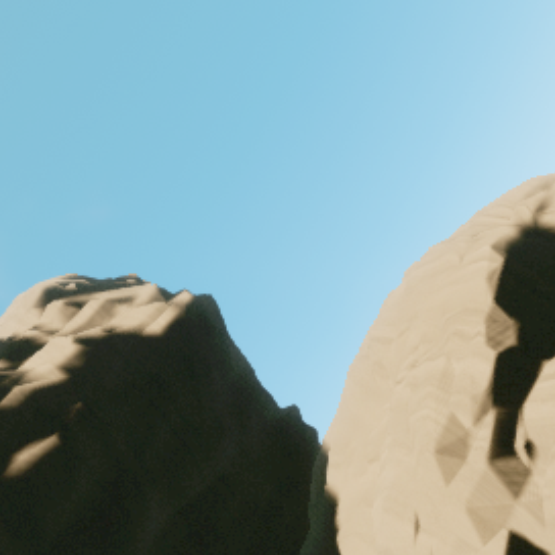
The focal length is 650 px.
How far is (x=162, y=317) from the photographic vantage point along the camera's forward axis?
3534 centimetres

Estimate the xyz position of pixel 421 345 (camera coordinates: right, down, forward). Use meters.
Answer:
(4.43, 2.04, 19.44)

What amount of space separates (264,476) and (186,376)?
6.09m

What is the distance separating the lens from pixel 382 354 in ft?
72.6

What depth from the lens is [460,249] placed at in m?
21.2

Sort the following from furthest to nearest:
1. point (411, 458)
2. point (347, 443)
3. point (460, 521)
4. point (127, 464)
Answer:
point (127, 464) > point (347, 443) > point (411, 458) > point (460, 521)

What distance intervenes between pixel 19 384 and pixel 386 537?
19472 millimetres

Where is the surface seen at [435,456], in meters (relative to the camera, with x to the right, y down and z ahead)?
(4.03, 4.44, 16.20)

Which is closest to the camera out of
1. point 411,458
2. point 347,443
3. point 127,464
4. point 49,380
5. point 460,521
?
point 460,521

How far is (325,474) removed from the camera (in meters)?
24.6

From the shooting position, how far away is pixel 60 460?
25907 mm

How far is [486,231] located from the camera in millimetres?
22124

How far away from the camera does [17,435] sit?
27441mm

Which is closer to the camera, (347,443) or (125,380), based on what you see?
(347,443)

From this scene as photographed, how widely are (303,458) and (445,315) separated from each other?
16.5 metres

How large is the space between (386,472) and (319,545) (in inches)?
214

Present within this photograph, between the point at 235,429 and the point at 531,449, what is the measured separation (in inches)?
762

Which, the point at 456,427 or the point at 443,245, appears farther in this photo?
the point at 443,245

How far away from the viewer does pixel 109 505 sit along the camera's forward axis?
25.6m

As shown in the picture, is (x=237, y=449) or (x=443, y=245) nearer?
(x=443, y=245)

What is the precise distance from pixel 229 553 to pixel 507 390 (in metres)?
15.9

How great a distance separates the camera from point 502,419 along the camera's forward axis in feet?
52.8

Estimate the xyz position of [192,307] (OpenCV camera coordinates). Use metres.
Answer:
(-4.46, 1.57, 36.94)
